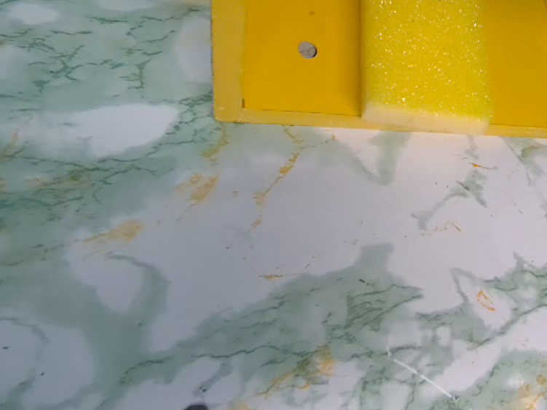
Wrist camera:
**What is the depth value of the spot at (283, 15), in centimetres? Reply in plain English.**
Along the camera's viewing axis, the spot at (283, 15) is 27.1 centimetres out.

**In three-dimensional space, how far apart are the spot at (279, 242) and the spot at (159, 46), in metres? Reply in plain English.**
The segment joining the spot at (279, 242) and the spot at (159, 46) has a length of 0.111 metres.

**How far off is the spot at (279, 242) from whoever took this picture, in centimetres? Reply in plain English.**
The range from the camera to the spot at (279, 242) is 24.2 centimetres.

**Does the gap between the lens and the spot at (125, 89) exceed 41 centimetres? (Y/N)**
N

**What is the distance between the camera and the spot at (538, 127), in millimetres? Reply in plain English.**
The camera sees the spot at (538, 127) at a depth of 264 millimetres.

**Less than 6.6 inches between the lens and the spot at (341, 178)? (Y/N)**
N

